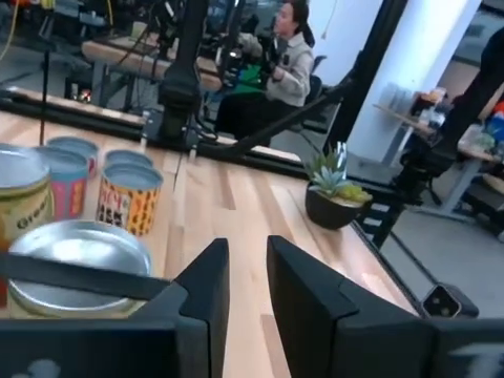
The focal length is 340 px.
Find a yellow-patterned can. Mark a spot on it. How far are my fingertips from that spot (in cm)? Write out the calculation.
Where the fingertips would meet: at (247, 252), depth: about 11.0 cm
Yellow-patterned can: at (131, 182), depth: about 35.1 cm
Ahead = object depth - fingertip depth = 35.1 - 11.0 = 24.1 cm
Right of the fingertips: about -9.6 cm
Down from the fingertips: about -3.0 cm
Total distance = sqrt(ahead^2 + right^2 + down^2) = sqrt(24.1^2 + (-9.6)^2 + (-3.0)^2) = 26.1 cm
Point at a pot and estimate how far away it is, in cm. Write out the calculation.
Pixel: (332, 213)
Opposite edges: (305, 205), (354, 219)
Apparent span = sqrt((354 - 305)^2 + (219 - 205)^2) = 51 px
True span: about 8.6 cm
Depth = focal length * true span / apparent span = 340 * 8.6 / 51 = 57.3 cm
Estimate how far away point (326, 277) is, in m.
0.07
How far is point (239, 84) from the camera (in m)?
2.40
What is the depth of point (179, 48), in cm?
66.4
